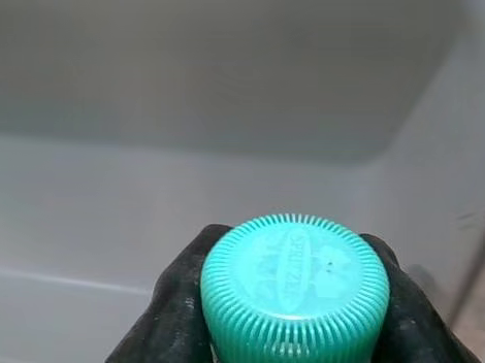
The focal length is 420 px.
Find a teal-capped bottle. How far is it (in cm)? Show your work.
Position in the image: (296, 286)
Edges: (215, 354), (370, 354)
Size in the image = 370 − 215 = 155 px
Physical size ≈ 2.5 cm
Depth = focal length × physical size ÷ size in the image = 420 × 2.5 ÷ 155 = 6.8 cm
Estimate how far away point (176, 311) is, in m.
0.066
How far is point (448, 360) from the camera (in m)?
0.060
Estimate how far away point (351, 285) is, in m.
0.069
